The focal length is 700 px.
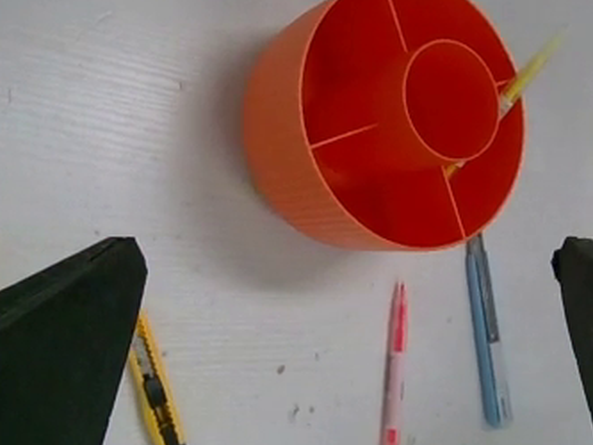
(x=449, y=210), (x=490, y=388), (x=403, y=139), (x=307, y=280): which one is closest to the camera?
(x=403, y=139)

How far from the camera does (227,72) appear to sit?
0.410 metres

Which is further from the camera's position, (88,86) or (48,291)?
(88,86)

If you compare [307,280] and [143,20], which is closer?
[143,20]

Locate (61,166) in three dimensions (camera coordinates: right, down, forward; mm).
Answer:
(-118, -29, 367)

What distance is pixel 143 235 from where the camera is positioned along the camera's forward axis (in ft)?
1.262

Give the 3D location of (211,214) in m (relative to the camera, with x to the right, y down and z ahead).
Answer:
(-0.047, -0.005, 0.403)

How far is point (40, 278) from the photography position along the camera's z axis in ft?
0.396

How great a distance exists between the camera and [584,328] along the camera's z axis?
0.129 m

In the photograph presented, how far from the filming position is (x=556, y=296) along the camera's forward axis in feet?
1.733

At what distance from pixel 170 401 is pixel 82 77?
17.6 cm

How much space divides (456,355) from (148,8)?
0.299m

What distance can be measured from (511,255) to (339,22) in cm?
23.3

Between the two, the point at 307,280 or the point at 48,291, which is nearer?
the point at 48,291

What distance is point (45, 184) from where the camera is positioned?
1.194 feet

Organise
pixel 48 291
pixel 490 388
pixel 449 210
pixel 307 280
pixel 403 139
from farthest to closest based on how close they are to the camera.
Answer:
pixel 490 388
pixel 307 280
pixel 449 210
pixel 403 139
pixel 48 291

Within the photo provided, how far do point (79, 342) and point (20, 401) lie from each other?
1.9cm

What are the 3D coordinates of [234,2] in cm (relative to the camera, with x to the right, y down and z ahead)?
(-3.7, -13.1, 41.4)

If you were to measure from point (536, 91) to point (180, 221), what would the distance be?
0.303m

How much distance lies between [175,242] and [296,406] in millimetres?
122

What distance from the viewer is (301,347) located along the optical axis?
0.426 m

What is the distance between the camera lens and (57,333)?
0.385ft

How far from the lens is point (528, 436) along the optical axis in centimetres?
50.6
